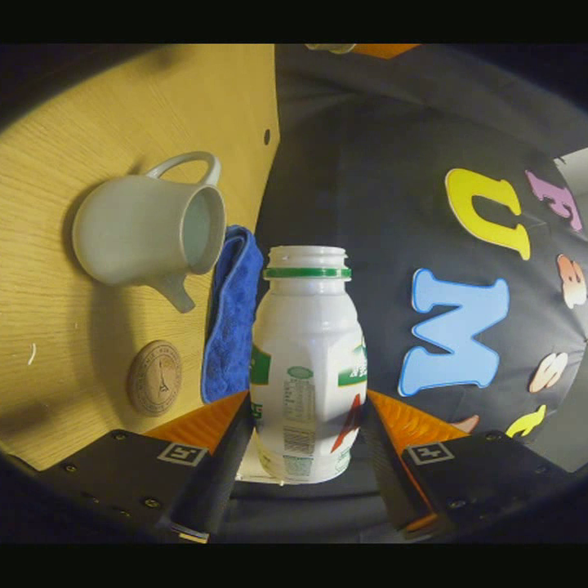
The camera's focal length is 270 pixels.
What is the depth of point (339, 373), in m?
0.108
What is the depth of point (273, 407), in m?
0.115
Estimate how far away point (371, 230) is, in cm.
56.1
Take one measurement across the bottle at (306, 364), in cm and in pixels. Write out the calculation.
Actual span ≈ 5.2 cm
Opposite edges: (250, 364), (367, 364)
Span in the image = 367 - 250 = 117 px
